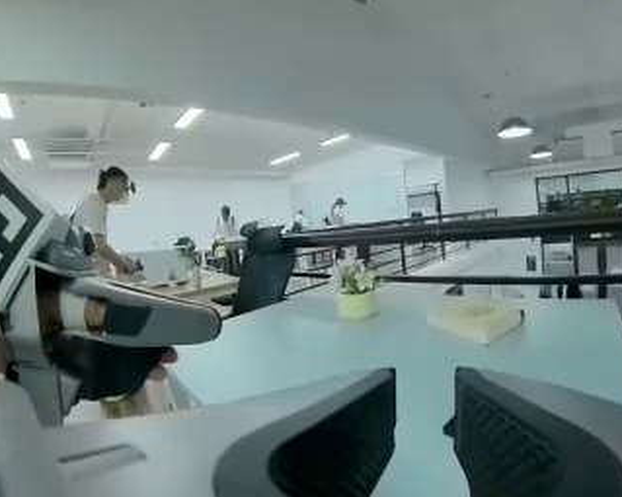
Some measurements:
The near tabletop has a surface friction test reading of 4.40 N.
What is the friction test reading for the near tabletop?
4.40 N

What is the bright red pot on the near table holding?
The pot isn't red but pale yellow-green, and it holds a small plant with whitish flowers.

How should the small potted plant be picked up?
Gently, by its pot

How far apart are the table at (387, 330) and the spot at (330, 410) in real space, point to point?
0.75 metres

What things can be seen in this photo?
Tables, a small potted plant, a pale yellow block-like object, a black chair, railings, ceiling lights, people and gripper parts.

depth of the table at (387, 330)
0.78 metres

